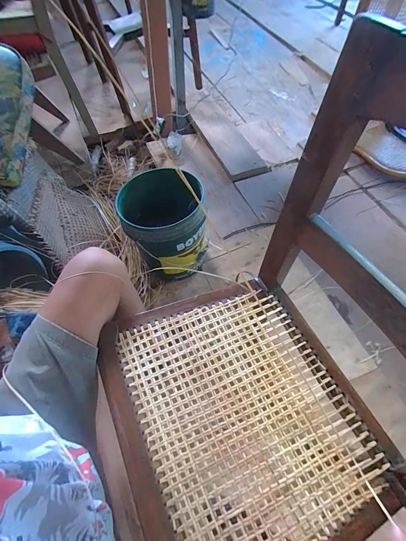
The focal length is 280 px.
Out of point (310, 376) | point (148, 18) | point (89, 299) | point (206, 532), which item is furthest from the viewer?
point (148, 18)

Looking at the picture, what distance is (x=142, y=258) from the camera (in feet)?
3.654

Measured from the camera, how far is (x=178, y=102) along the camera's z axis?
159.1 centimetres

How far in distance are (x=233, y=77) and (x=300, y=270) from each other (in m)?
1.695

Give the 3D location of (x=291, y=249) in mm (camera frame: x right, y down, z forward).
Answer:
(150, -36, 473)

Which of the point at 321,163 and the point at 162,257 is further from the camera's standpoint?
the point at 162,257

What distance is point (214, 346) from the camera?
0.530 meters

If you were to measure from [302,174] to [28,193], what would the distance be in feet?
2.987

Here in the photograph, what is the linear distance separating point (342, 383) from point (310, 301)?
21.88 inches

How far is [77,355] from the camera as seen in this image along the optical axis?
493 millimetres

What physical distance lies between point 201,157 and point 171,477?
56.81 inches

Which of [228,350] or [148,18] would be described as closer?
[228,350]

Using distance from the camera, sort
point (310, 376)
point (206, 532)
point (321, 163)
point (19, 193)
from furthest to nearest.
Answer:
1. point (19, 193)
2. point (310, 376)
3. point (206, 532)
4. point (321, 163)

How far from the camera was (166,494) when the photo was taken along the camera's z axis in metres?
0.419

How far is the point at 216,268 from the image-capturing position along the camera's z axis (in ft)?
3.718

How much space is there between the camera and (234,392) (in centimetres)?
49.0

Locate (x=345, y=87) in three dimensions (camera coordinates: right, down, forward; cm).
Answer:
(15.2, -19.5, 29.6)

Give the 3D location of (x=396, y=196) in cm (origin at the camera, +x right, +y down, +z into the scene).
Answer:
(91.3, -34.9, 131.0)

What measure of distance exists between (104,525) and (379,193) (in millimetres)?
1535

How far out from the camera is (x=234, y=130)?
1.614 metres

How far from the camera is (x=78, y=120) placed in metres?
1.796

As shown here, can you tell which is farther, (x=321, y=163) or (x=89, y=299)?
(x=89, y=299)

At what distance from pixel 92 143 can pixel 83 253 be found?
4.720 feet
